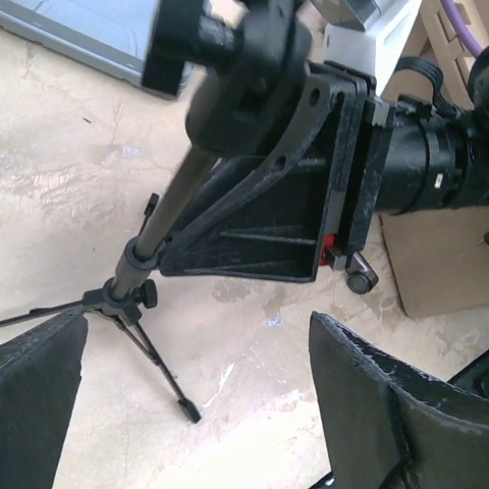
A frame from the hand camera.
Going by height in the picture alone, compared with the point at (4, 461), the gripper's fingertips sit higher.
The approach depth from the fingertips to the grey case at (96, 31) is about 32.8 centimetres.
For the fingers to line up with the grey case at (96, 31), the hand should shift 10.5 centimetres left.
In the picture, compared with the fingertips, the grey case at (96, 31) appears higher.
